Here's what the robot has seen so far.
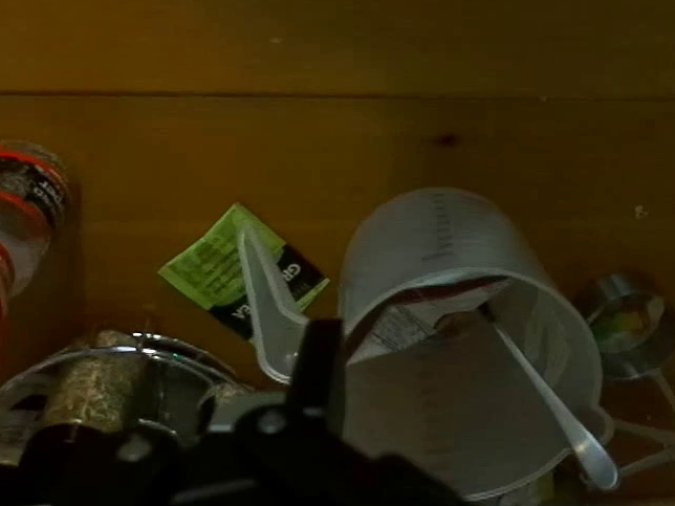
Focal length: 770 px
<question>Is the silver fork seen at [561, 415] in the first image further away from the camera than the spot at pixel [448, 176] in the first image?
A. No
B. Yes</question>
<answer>A</answer>
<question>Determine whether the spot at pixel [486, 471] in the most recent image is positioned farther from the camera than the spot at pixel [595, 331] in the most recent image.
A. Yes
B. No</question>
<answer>B</answer>
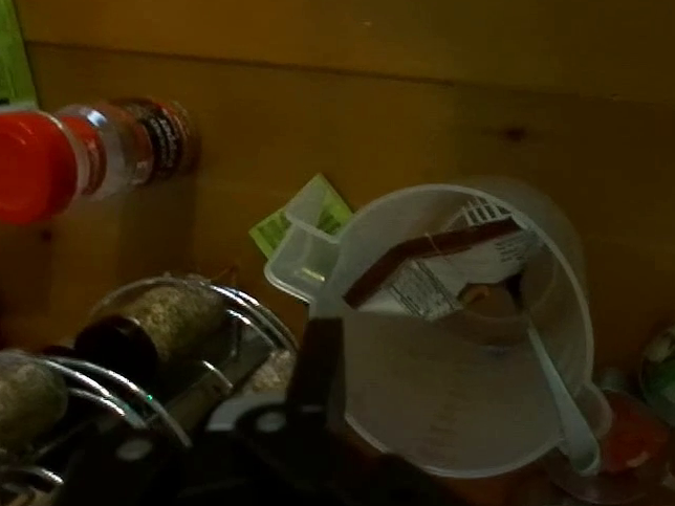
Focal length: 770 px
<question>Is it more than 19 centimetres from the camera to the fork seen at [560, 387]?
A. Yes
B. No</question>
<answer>A</answer>
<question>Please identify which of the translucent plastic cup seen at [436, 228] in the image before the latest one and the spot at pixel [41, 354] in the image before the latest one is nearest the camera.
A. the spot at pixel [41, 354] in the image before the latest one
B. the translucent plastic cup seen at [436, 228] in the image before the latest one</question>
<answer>B</answer>
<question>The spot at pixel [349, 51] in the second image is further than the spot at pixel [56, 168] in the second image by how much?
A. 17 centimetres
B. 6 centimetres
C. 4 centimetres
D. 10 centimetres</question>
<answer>B</answer>
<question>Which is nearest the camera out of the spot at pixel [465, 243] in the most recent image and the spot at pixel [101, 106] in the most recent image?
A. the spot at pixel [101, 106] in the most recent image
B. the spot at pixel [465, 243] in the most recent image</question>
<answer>B</answer>
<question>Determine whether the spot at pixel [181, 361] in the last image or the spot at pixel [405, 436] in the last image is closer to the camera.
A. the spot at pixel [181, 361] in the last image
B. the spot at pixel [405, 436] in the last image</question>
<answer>B</answer>
